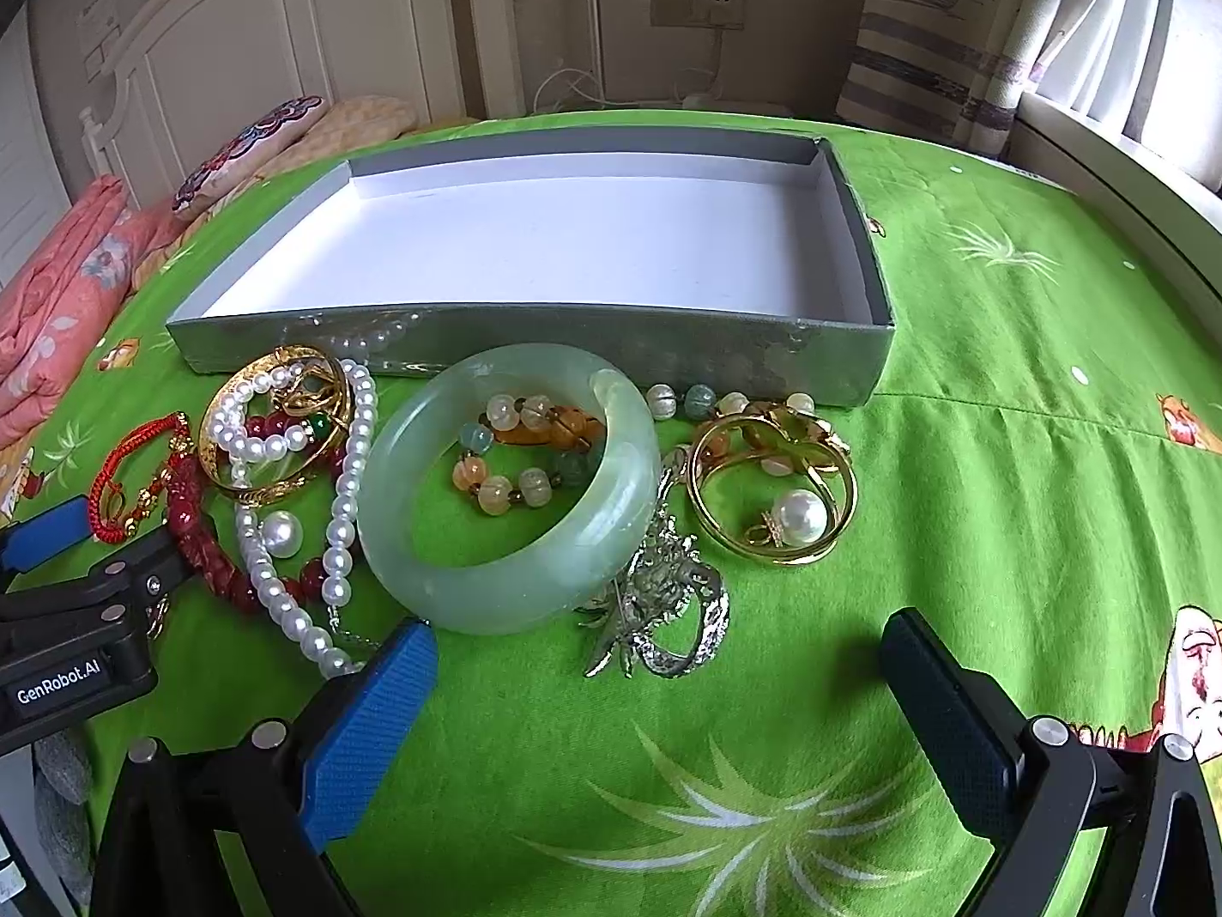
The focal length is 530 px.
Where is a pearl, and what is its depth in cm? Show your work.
Location: (802, 517)
Endpoints: (789, 492), (813, 542)
Size in the image = √((813 − 789)² + (542 − 492)²) = 55 px
Physical size ≈ 1.4 cm
Depth = focal length × physical size / size in the image = 530 × 1.4 / 55 = 13.5 cm
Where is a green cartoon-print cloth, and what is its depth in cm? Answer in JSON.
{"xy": [741, 839], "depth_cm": 8.9}
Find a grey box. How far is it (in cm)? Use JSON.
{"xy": [716, 258], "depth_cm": 20.4}
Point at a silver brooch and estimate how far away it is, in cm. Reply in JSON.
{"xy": [664, 575], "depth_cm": 11.1}
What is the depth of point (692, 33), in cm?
74.4
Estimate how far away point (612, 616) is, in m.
0.112
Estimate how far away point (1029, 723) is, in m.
0.064
